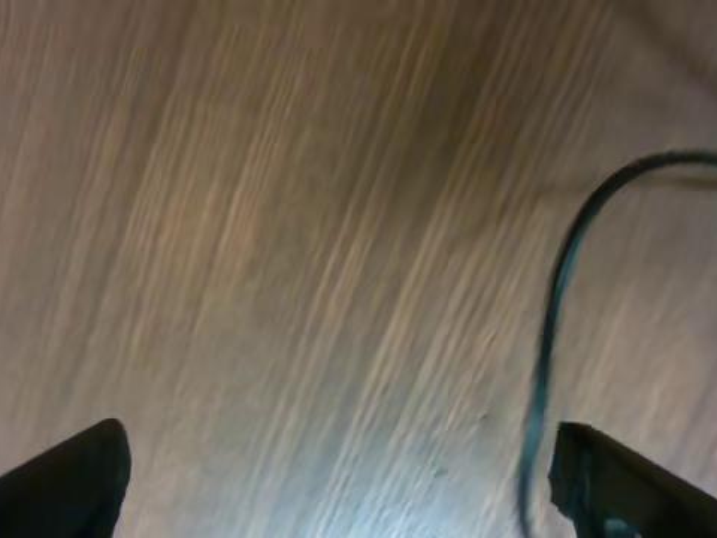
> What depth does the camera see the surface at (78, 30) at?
Approx. 21.8 cm.
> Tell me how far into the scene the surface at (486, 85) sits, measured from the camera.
Approx. 15.6 cm.
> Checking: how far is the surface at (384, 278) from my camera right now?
Approx. 16.9 cm.
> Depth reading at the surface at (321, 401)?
Approx. 17.7 cm.
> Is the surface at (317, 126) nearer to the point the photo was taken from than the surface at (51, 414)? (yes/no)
Yes.
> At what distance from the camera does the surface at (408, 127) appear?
Approx. 16.5 cm.
